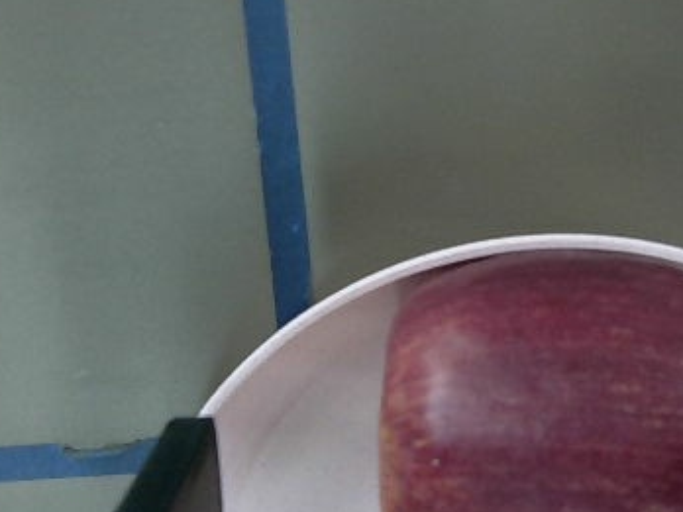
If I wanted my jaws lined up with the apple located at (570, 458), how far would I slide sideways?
Right 0.5 inches.
